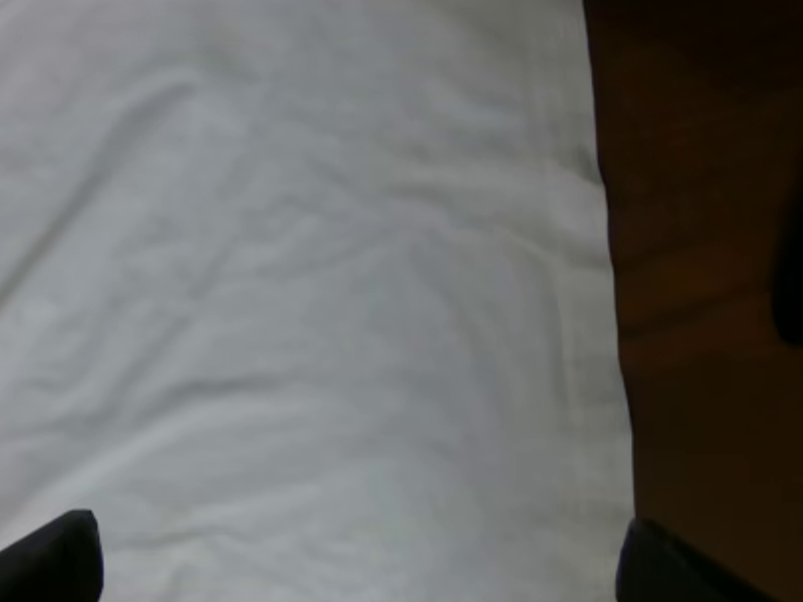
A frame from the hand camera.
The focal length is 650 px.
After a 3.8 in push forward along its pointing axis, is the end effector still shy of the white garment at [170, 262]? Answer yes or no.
yes
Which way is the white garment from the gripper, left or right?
left
